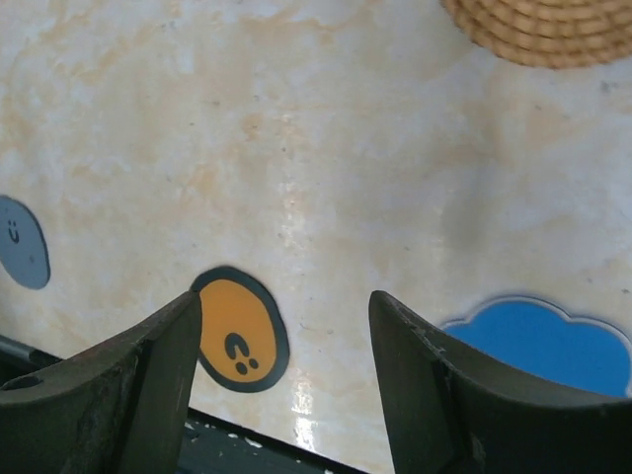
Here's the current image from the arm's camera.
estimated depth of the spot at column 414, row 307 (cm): 21.9
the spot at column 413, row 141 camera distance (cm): 19.7
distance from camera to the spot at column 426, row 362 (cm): 8.9
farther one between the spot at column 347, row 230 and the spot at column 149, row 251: spot at column 149, row 251
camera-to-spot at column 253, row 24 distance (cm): 21.4
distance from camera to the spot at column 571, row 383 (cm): 19.5
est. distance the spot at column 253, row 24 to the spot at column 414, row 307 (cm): 16.5
